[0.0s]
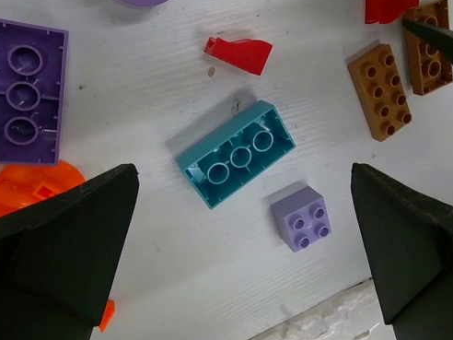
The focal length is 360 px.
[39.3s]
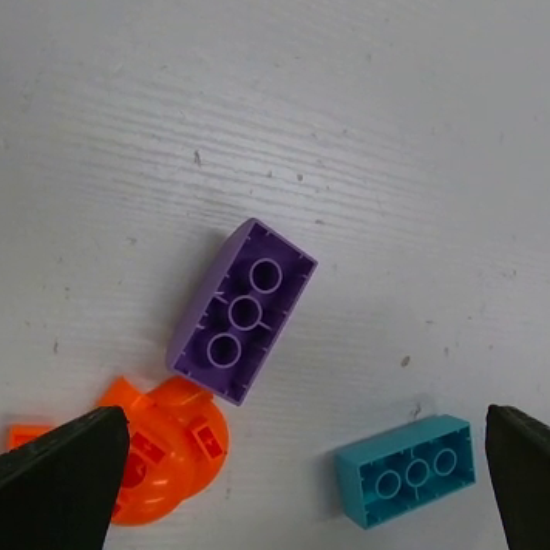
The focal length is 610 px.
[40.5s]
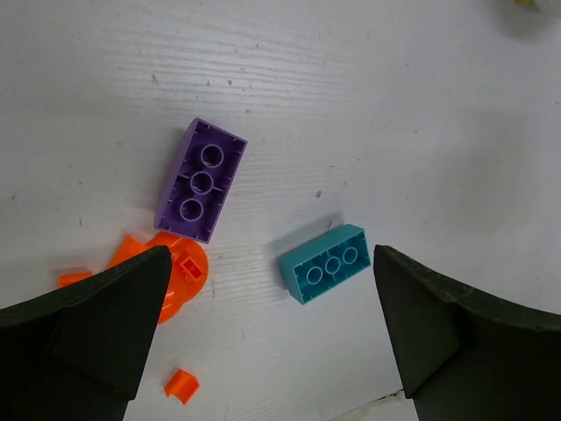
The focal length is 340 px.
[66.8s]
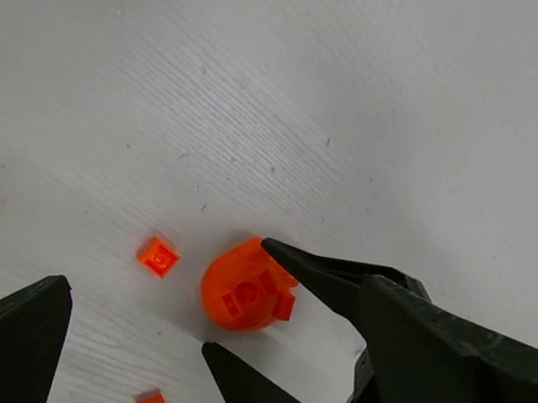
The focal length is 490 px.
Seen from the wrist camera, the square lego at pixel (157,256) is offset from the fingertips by 1.3 in left.
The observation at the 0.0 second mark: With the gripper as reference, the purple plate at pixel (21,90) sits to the left.
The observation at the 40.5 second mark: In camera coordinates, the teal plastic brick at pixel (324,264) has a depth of 9.5 in.
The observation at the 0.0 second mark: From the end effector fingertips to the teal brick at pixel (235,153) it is 2.5 in.
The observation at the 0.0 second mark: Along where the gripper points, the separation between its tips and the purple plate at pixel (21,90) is 1.3 in.
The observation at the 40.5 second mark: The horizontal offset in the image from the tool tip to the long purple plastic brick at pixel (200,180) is 1.6 in left.
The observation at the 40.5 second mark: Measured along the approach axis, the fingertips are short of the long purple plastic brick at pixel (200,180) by 2.2 in.
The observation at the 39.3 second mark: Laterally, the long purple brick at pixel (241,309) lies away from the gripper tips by 1.0 in left.
